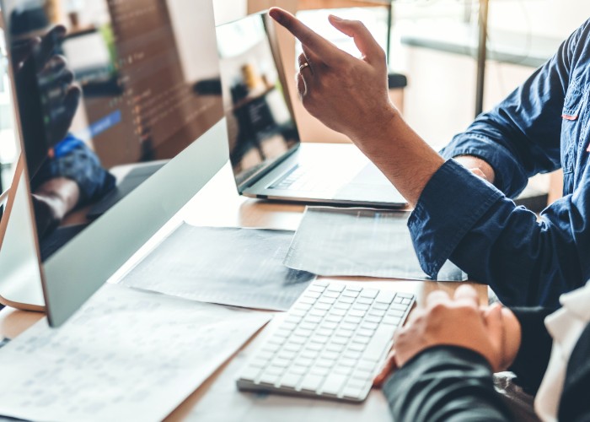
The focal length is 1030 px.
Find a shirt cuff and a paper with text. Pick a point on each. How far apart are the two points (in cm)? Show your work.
Shirt cuff: at (447, 213), depth ≈ 123.8 cm
Paper with text: at (223, 267), depth ≈ 127.5 cm
Difference across the image ≈ 28.1 cm
Depth difference = 127.5 - 123.8 = 3.7 cm
Distance = √(difference across the image² + depth difference²) = √(28.1² + 3.7²) = 28.3 cm
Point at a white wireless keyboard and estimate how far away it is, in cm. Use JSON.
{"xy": [328, 343], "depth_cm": 107.2}
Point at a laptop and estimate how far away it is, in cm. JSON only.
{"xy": [279, 135], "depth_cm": 168.7}
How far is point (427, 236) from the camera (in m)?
1.241
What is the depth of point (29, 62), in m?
0.965
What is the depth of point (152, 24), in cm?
119.4
